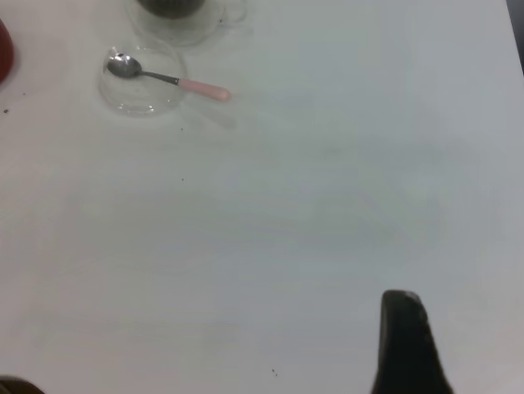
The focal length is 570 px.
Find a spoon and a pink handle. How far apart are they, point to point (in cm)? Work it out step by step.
Spoon: pixel (123, 64), depth ≈ 56.4 cm
Pink handle: pixel (220, 94), depth ≈ 55.6 cm
Difference across the image ≈ 10.1 cm
Depth difference = 56.4 - 55.6 = 0.8 cm
Total distance = sqrt(difference across the image^2 + depth difference^2) = sqrt(10.1^2 + 0.8^2) = 10.1 cm
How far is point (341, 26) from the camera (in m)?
0.608
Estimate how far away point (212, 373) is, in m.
0.436
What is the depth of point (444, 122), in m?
0.555
